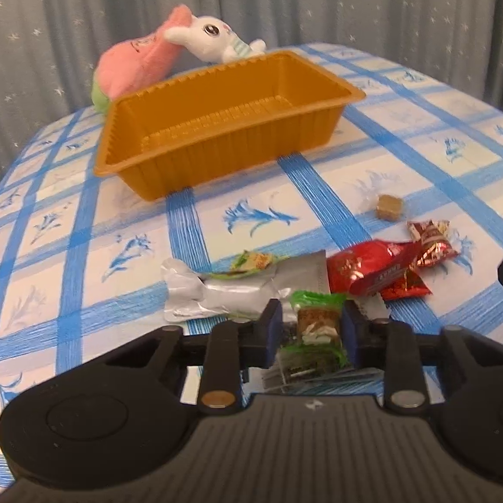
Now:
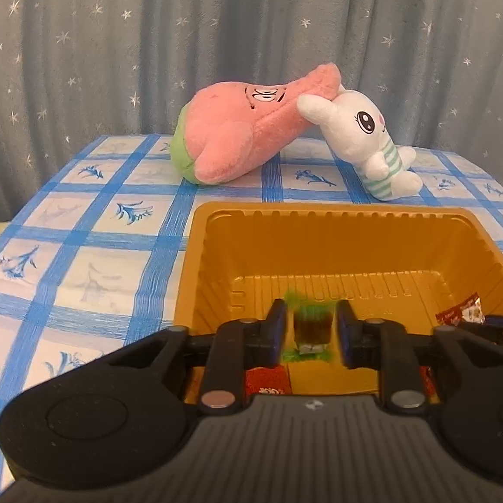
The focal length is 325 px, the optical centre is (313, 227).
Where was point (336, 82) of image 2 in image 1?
[188, 15]
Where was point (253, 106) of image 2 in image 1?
[138, 50]
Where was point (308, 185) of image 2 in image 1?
hidden
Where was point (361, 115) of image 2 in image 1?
[207, 27]
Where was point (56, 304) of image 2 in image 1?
[37, 200]
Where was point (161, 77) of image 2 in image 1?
[74, 67]
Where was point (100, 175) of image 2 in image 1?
[49, 141]
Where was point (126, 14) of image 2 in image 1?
[36, 32]
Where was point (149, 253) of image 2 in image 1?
[91, 154]
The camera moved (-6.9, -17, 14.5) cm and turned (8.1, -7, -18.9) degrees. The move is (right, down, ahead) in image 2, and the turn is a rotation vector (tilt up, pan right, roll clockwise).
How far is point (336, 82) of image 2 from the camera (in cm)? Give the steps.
Same point in image 1: (188, 15)
Lens distortion: too large to triangulate
Estimated depth ≈ 37.6 cm
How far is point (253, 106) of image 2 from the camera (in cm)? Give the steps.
Same point in image 1: (138, 50)
Lens distortion: too large to triangulate
Estimated depth ≈ 38.2 cm
